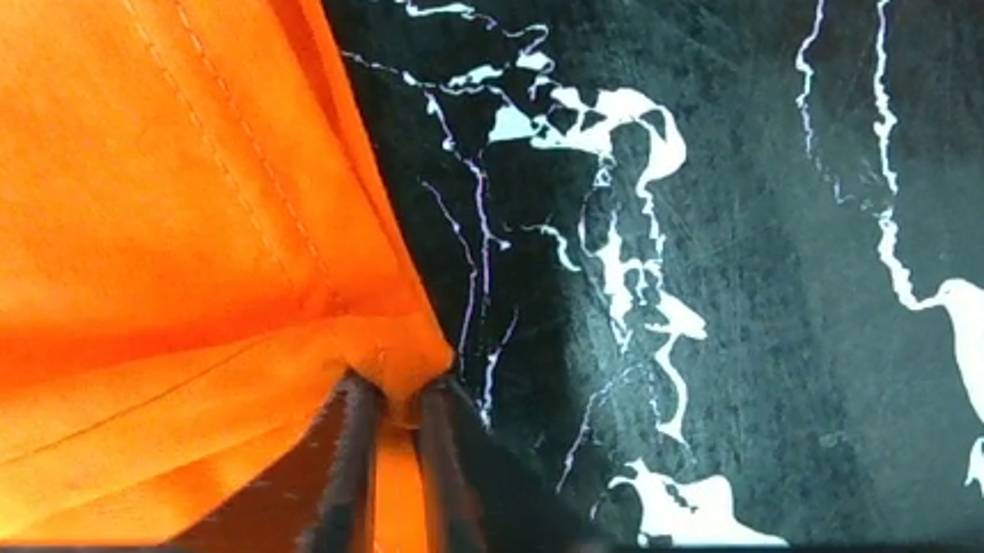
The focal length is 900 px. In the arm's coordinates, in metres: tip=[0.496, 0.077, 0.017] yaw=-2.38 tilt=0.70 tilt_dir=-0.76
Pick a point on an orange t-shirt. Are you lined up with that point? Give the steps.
Orange t-shirt: at (33, 239)
Where the gripper would land if lowered vertically: (395, 395)
Gap right in the image ≈ -0.057 m
Gap up in the image ≈ 0.028 m
Image right, in the arm's axes = (cos(yaw), sin(yaw)) = (cos(-2.38), sin(-2.38)) = (-0.724, -0.690)
Image up, in the arm's axes = (-sin(yaw), cos(yaw)) = (0.690, -0.724)
Move = gap right × image right + gap up × image up = -0.057 × (-0.724, -0.690) + 0.028 × (0.690, -0.724) = (0.061, 0.019) m
New position = tip + move = (0.496, 0.077) + (0.061, 0.019) = (0.557, 0.096) m
Length of the move = √(0.061² + 0.019²) = 0.064 m
Lined up (within 0.02 m)? 0.064 ≥ 0.02, so no
